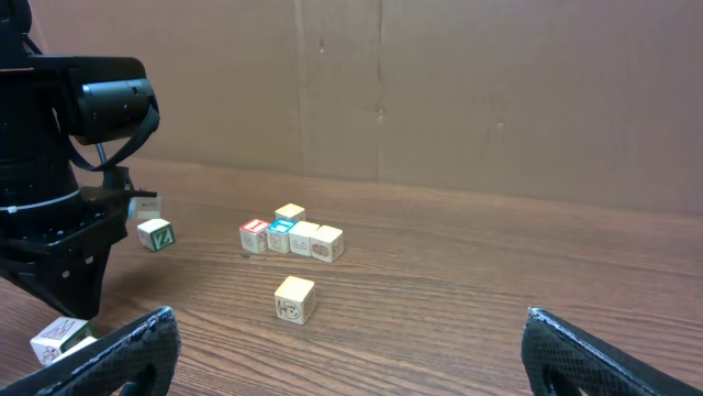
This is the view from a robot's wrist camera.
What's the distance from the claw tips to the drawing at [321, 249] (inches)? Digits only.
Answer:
13.3
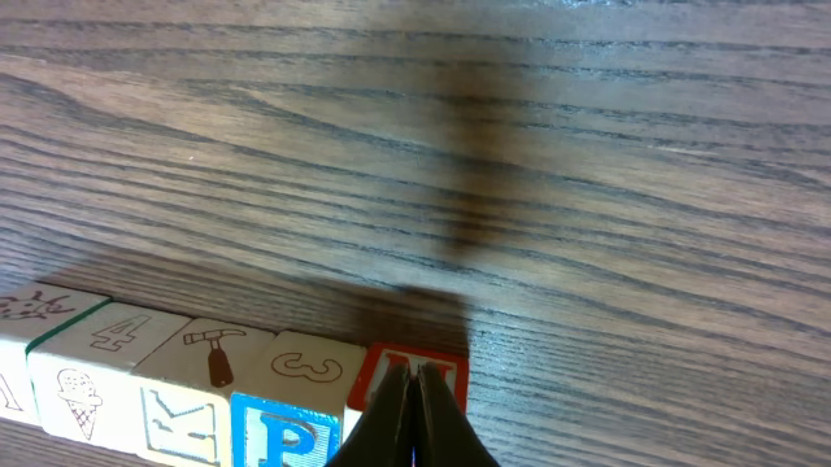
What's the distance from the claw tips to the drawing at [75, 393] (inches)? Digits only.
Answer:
3.8
